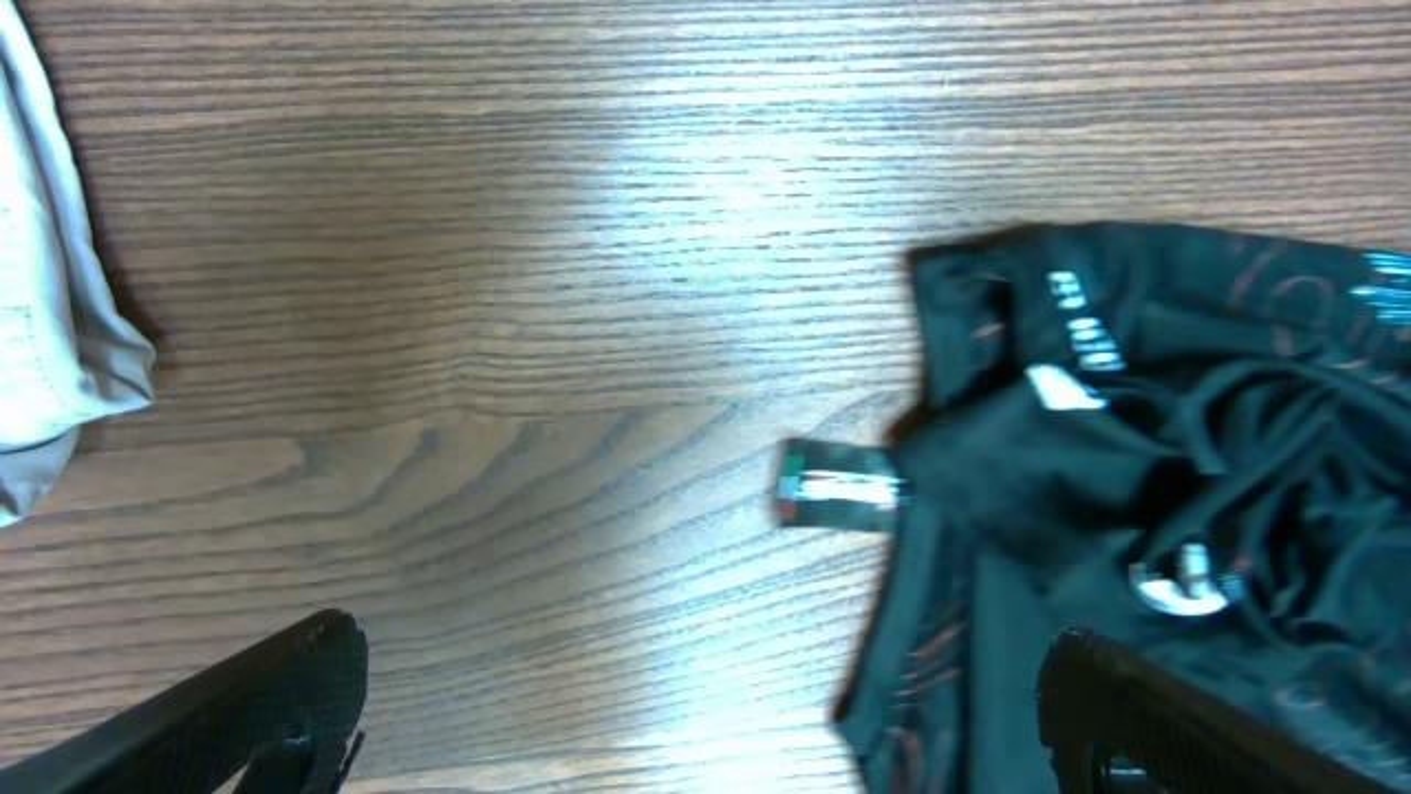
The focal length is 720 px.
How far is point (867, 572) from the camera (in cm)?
25.3
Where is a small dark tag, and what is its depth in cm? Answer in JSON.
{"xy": [841, 486], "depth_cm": 24.4}
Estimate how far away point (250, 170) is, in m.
0.196
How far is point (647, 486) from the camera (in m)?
0.234
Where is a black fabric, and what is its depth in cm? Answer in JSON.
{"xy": [1242, 451], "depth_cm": 25.1}
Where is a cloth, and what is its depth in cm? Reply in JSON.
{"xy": [76, 356], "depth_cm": 17.1}
